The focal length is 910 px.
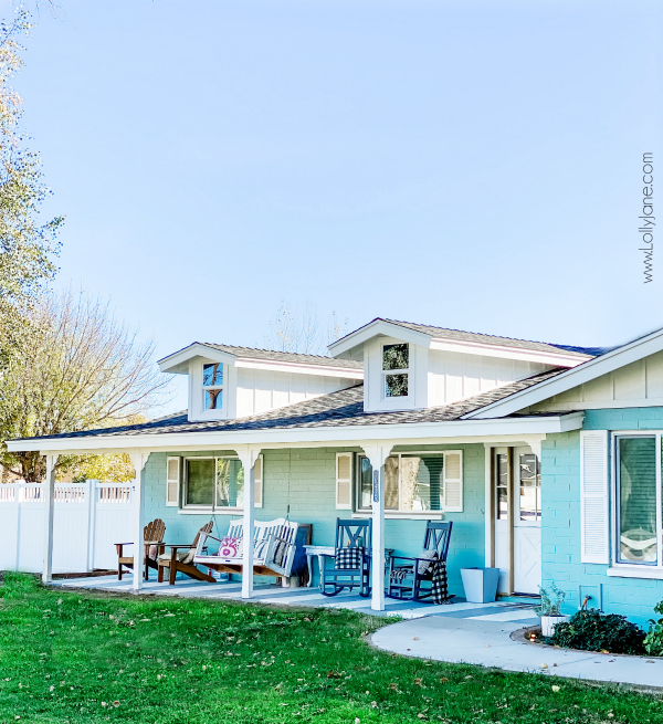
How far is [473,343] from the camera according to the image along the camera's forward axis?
45.0 feet

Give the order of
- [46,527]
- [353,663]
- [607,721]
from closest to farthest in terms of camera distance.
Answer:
1. [607,721]
2. [353,663]
3. [46,527]

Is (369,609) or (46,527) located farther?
(46,527)

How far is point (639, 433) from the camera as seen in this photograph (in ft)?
32.4

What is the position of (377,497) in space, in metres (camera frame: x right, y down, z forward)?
(0.60, 1.77, 11.86)

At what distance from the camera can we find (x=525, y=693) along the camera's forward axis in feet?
23.6

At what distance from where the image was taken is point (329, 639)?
32.3ft

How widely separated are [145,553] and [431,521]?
5.32m

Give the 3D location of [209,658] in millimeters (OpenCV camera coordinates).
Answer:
(-1223, 2967, 9125)

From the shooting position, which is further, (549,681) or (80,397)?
(80,397)

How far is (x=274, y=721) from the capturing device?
6.72m

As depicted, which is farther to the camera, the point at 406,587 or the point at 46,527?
the point at 46,527

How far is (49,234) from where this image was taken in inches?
737

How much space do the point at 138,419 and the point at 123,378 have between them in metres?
1.38

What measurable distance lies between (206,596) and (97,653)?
440cm

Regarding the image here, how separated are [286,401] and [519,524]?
4.99m

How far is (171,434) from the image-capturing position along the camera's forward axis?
14.1 m

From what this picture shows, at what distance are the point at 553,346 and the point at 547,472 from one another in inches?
211

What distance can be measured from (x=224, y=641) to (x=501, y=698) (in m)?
3.88

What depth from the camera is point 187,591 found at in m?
14.4

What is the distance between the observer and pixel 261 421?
46.9 ft

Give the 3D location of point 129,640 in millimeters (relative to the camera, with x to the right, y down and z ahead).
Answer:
(-2263, 3124, 10219)

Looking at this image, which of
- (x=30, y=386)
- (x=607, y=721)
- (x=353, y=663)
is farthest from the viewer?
(x=30, y=386)
